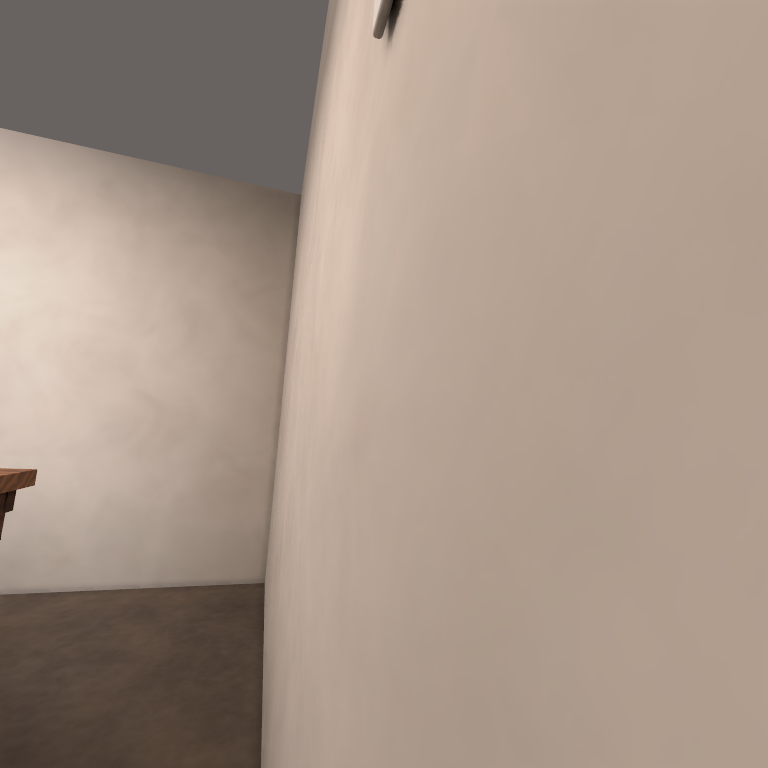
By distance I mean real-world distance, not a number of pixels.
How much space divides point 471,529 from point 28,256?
307.9 centimetres

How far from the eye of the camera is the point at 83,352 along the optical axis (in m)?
2.284

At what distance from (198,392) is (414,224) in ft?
8.216

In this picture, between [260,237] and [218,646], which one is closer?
[218,646]

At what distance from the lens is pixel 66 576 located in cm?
214.6

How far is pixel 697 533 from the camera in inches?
2.58

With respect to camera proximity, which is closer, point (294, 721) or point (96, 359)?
point (294, 721)

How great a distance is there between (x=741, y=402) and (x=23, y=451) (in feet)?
9.667

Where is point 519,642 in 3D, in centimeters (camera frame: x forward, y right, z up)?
(10.6, 3.7, -7.0)

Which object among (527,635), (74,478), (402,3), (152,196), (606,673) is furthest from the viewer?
(152,196)

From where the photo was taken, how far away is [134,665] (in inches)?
60.22

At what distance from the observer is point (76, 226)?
234.5 centimetres

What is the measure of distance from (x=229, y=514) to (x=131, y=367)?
106.7 centimetres

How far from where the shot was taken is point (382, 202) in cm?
31.3

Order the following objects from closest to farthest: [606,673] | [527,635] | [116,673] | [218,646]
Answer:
[606,673]
[527,635]
[116,673]
[218,646]

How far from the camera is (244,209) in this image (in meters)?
2.640

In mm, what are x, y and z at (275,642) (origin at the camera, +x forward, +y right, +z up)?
(1018, -283, -673)

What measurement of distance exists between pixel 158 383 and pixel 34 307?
780 mm

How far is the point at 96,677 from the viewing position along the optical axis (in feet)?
4.742

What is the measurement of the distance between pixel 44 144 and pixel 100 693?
2898mm

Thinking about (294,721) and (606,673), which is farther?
(294,721)

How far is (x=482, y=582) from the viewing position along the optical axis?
12.6 cm

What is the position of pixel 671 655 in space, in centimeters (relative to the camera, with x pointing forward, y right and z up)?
(6.8, 5.0, -4.7)
